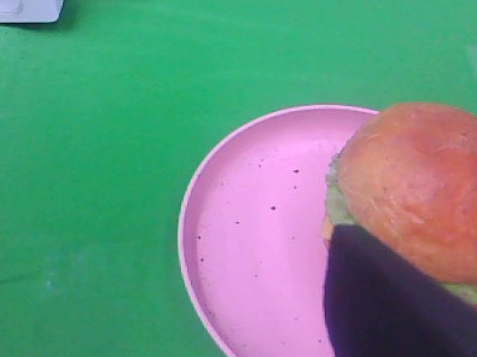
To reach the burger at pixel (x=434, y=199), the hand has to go right.
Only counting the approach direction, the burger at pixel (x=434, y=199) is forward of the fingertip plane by seventeen centimetres.
